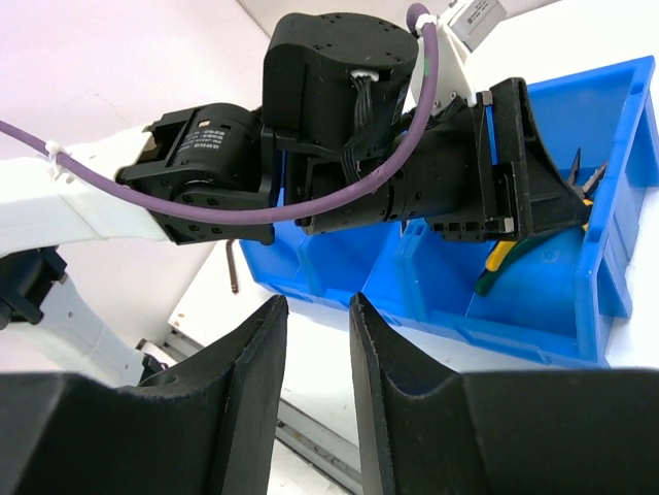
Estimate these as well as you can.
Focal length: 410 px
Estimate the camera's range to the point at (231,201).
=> 0.214 m
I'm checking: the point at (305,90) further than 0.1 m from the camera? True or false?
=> True
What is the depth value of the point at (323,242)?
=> 0.486 m
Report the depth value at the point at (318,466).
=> 0.430 m
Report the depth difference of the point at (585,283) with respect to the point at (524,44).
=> -0.353 m
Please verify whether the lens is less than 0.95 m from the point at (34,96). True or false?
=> True
